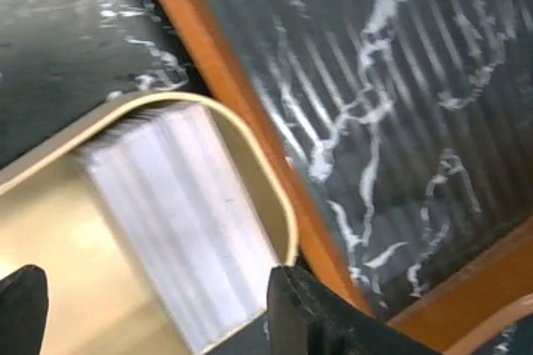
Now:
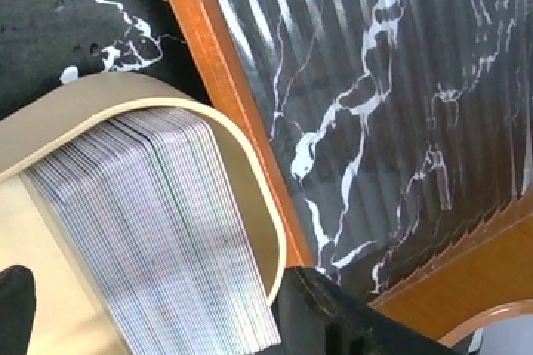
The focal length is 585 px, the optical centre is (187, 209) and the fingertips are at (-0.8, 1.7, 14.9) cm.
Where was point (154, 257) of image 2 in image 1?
[172, 213]
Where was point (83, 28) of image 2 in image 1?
[122, 62]
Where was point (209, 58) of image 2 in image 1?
[213, 68]
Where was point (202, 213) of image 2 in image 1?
[204, 174]
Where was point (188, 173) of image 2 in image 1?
[190, 141]
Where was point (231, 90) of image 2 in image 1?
[235, 94]
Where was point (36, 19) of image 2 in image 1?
[87, 57]
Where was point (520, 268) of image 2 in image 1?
out of view
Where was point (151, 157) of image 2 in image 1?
[160, 129]
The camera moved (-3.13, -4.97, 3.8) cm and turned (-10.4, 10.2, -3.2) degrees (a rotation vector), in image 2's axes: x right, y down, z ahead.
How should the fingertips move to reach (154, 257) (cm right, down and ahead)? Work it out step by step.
Same point in image 1: (172, 213)
Lens distortion: small
With the camera's turn undone = (172, 213) rotated by (10.4, -10.2, 3.2) degrees = (68, 101)
Parallax in y = 101 − 257 = -156 px
Pixels from centre = 101 − 209 = -108 px
Depth = (focal length × move down − pixels from centre × move ahead) ÷ parallax = (585 × (-4.97) − (-108) × 3.8) ÷ (-156) = (-2907.45 − (-410.4)) ÷ (-156) = -2497.05 ÷ (-156) = 16.0 cm
Right of the camera = (x − centre x) × depth ÷ focal length = (154 − 187) × 16.0 ÷ 585 = -0.9 cm
Down from the camera = (y − centre y) × depth ÷ focal length = (257 − 209) × 16.0 ÷ 585 = 1.3 cm
Offset = (right, down, depth) − fingertips = (-0.9, 1.3, 16.0) − (-0.8, 1.7, 14.9) = (-0.1, -0.4, 1.1) cm
Between the fingers? maybe
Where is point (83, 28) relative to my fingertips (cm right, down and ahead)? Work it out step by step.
Same point in image 1: (122, 62)
Lens distortion: small
With the camera's turn undone = (122, 62) rotated by (10.4, -10.2, 3.2) degrees = (17, -73)
Parallax in y = -73 − 28 = -101 px
Pixels from centre = -73 − 209 = -282 px
Depth = (focal length × move down − pixels from centre × move ahead) ÷ parallax = (585 × (-4.97) − (-282) × 3.8) ÷ (-101) = (-2907.45 − (-1071.6)) ÷ (-101) = -1835.85 ÷ (-101) = 18.2 cm
Right of the camera = (x − centre x) × depth ÷ focal length = (83 − 187) × 18.2 ÷ 585 = -3.2 cm
Down from the camera = (y − centre y) × depth ÷ focal length = (28 − 209) × 18.2 ÷ 585 = -5.6 cm
Offset = (right, down, depth) − fingertips = (-3.2, -5.6, 18.2) − (-0.8, 1.7, 14.9) = (-2.4, -7.3, 3.3) cm
Between the fingers? no
